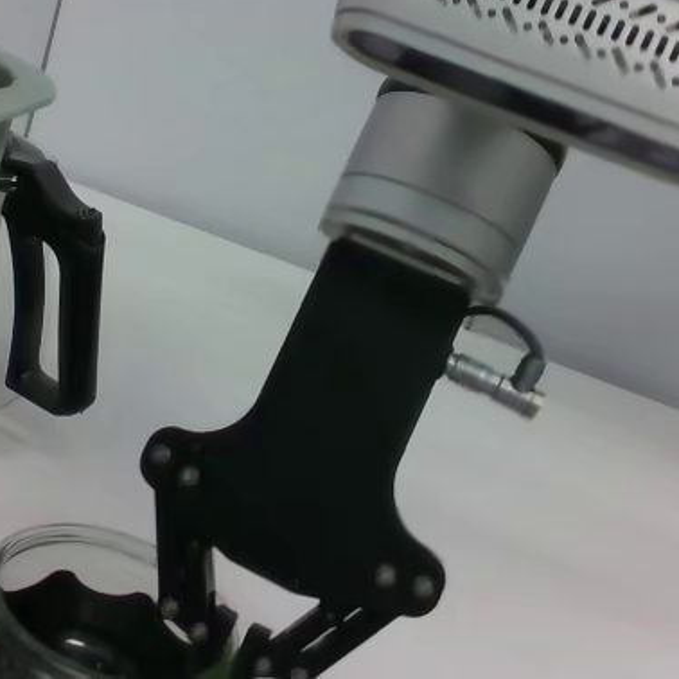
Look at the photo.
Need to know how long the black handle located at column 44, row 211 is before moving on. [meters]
0.108 m.

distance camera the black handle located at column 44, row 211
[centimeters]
45.0 cm.

